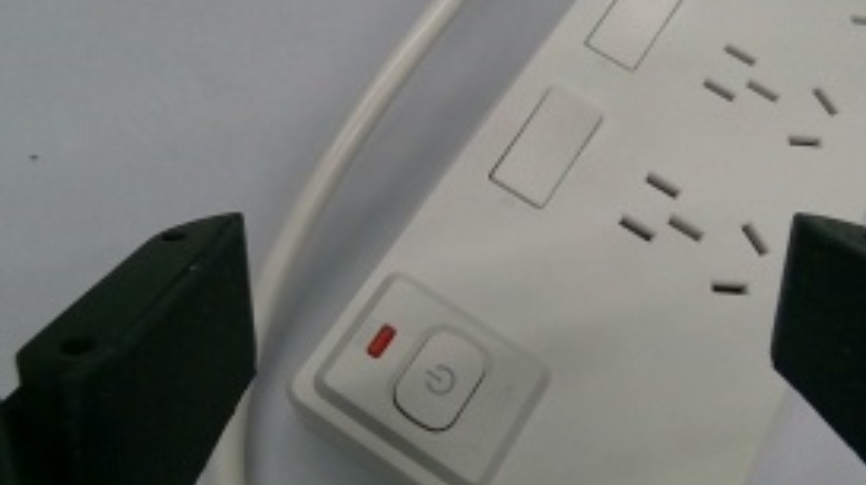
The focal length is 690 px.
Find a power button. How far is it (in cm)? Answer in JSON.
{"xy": [442, 372], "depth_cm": 13.2}
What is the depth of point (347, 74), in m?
0.185
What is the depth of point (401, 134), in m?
0.180
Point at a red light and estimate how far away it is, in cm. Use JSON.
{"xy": [382, 337], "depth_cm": 13.4}
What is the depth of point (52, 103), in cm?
17.4
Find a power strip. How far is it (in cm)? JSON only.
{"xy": [537, 366], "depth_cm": 13.6}
